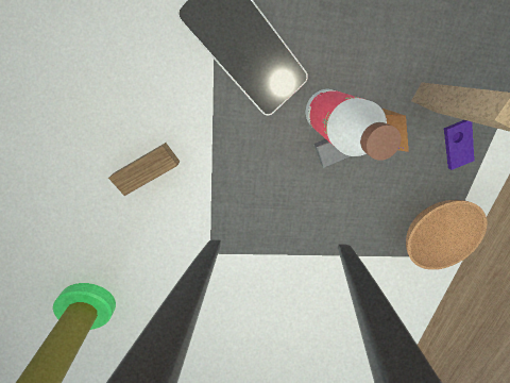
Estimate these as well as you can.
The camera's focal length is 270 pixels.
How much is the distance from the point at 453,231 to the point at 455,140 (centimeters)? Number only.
17
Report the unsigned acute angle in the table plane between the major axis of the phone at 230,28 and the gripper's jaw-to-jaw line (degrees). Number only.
47
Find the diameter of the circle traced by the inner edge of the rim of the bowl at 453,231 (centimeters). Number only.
12
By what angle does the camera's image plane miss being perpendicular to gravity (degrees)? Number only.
25
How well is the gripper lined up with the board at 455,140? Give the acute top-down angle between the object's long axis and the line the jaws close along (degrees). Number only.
67
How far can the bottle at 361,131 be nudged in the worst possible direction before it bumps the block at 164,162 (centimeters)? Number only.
19
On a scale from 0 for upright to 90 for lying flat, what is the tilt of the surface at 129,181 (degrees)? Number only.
90
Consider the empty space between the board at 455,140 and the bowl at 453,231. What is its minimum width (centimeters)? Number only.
5
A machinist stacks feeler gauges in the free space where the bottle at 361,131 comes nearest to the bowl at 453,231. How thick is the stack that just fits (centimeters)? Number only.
19
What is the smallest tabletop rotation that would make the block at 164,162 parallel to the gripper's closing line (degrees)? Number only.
29
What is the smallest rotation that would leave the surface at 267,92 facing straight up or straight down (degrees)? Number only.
0
